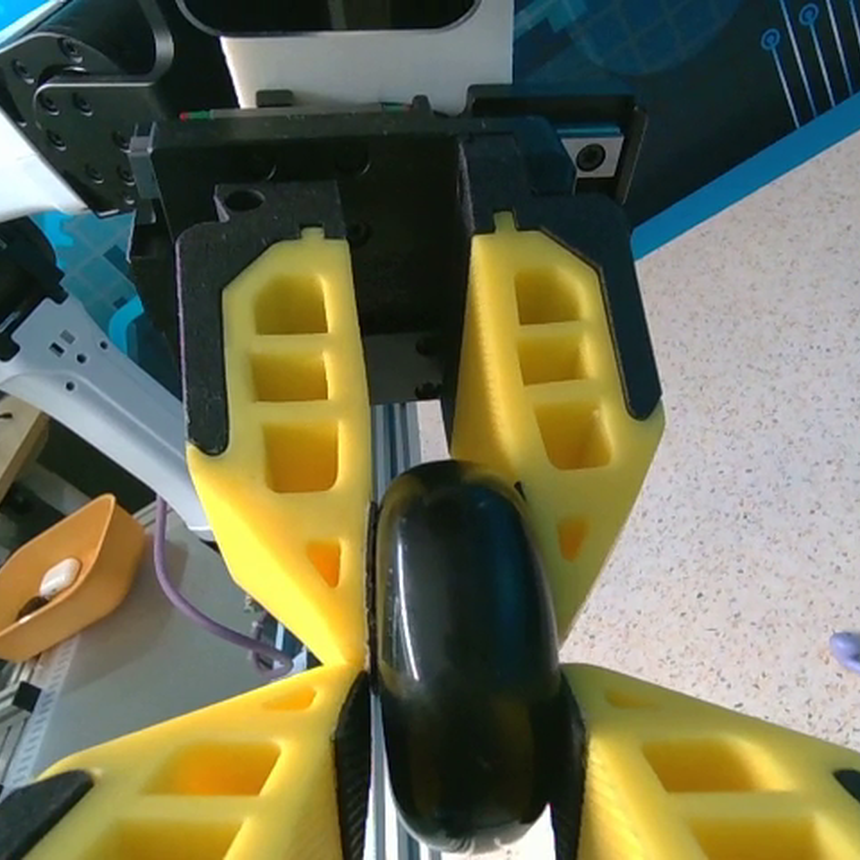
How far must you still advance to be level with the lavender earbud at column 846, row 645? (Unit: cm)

21 centimeters

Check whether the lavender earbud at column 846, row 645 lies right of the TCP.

Yep

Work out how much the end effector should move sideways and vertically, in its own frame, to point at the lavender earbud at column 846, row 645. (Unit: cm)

Right 21 centimeters, then down 19 centimeters

